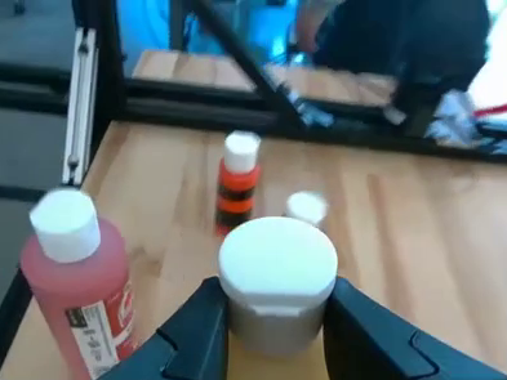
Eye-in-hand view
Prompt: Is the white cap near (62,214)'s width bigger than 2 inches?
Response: no

